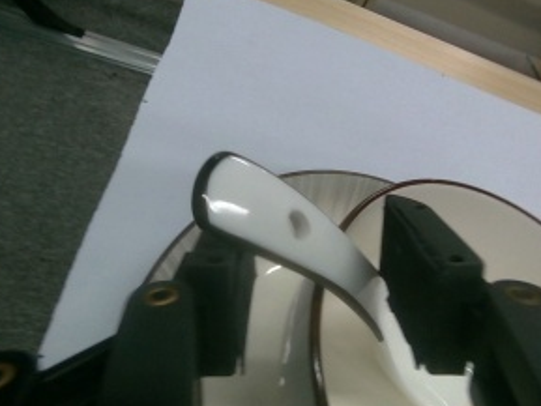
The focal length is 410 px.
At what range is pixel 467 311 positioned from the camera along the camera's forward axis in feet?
0.243

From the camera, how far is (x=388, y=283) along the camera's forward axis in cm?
9.6

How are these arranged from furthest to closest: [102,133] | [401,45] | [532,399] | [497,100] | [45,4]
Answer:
[45,4]
[102,133]
[401,45]
[497,100]
[532,399]

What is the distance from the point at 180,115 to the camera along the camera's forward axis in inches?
8.42

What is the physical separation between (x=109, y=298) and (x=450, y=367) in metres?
0.123

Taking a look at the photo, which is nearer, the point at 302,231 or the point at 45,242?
the point at 302,231

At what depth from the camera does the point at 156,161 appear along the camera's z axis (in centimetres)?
19.4

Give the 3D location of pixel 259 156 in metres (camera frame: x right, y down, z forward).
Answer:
(-0.006, -0.024, 0.214)

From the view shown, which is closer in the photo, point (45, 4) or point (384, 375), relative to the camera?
point (384, 375)

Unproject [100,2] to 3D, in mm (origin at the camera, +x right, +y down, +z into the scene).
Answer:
(-529, -623, 1268)

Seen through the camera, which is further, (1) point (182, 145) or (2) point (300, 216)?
(1) point (182, 145)

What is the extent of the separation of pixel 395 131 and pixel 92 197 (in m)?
0.824

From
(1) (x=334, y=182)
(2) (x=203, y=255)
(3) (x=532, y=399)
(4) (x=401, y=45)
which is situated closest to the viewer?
(3) (x=532, y=399)

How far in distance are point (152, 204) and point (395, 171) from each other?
5.53 inches

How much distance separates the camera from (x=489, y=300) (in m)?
0.068

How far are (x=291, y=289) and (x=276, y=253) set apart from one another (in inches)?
3.41

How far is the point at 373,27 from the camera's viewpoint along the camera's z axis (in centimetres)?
36.5

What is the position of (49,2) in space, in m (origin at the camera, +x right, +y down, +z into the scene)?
(-0.649, -0.588, 1.200)

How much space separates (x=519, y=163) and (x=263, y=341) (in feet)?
0.785

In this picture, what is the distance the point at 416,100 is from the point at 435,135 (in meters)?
0.032

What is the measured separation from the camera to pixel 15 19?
110.9cm

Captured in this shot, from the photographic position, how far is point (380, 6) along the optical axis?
4.750 ft

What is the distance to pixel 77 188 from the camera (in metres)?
0.928
